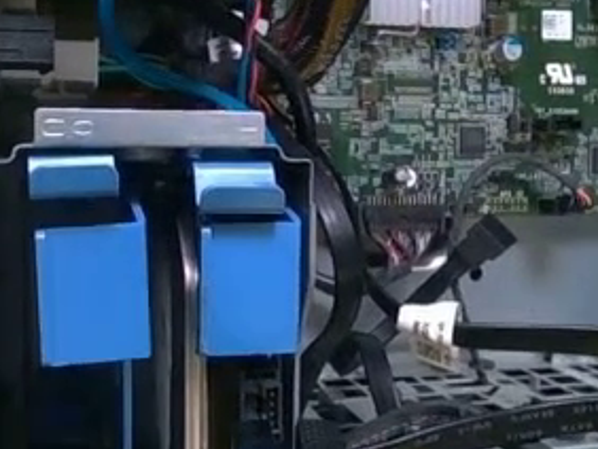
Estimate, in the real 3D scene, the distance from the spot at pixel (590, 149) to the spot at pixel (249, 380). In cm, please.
A straight line from the spot at pixel (590, 149) to the spot at pixel (249, 380) would be 21.9 cm long.

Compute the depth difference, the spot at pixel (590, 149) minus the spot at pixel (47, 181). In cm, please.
The distance from the camera to the spot at pixel (590, 149) exceeds that to the spot at pixel (47, 181) by 19.3 cm.

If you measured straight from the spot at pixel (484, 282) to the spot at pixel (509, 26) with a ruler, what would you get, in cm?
The 3D distance between the spot at pixel (484, 282) and the spot at pixel (509, 26) comes to 10.1 cm.

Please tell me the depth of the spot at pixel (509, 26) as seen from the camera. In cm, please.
In camera coordinates, the spot at pixel (509, 26) has a depth of 32.4 cm.

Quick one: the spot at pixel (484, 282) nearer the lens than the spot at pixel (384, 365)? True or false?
false

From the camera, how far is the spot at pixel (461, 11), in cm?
The camera sees the spot at pixel (461, 11) at a depth of 31.0 cm.

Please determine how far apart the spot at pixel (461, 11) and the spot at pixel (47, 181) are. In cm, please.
distance from the spot at pixel (461, 11) to the spot at pixel (47, 181) is roughly 20.6 cm

